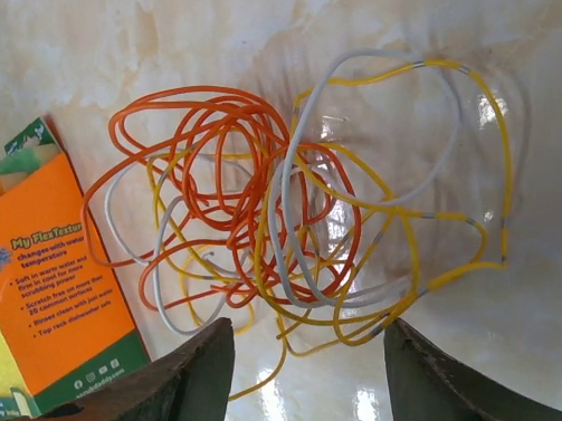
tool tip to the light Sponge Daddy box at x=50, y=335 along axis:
38 mm
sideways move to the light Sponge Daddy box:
left 137 mm
